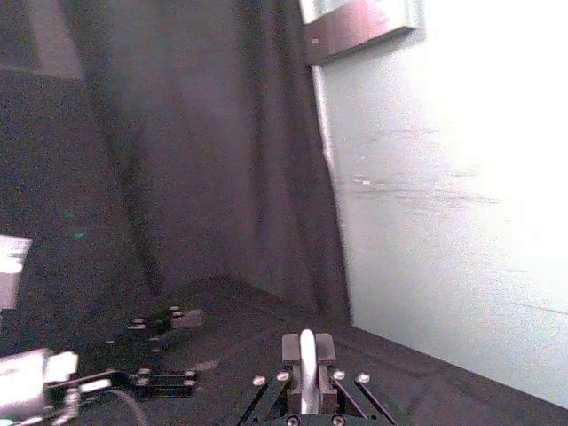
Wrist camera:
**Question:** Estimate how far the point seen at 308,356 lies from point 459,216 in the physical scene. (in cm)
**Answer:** 64.6

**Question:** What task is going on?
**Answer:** No clear task can be made out from this view.

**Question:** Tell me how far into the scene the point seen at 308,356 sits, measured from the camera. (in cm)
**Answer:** 14.3

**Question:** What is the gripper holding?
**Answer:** A slim white piece is at the center of the gripper, but it's unclear whether it is a held object or part of the gripper.

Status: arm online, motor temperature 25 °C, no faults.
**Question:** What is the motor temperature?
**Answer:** 25 °C

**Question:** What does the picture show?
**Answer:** A robot workspace with a black cloth surface, dark curtains, a pale wall on the right, and robotic gripper parts at the bottom and lower left.

